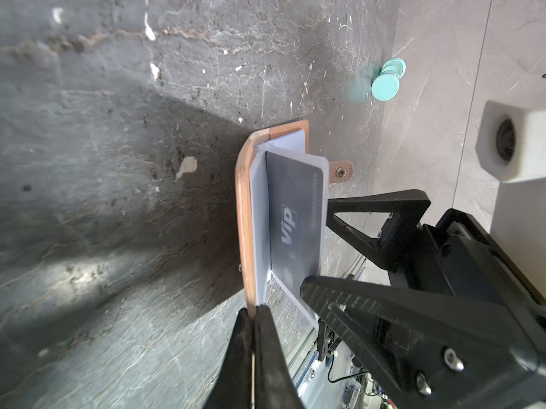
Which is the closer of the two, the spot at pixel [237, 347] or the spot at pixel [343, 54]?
spot at pixel [237, 347]

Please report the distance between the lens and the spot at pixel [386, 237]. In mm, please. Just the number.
198

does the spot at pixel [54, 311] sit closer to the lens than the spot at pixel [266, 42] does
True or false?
True

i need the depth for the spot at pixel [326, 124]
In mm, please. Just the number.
260

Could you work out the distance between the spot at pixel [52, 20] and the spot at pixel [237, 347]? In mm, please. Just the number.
104

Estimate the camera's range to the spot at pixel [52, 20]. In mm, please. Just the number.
57

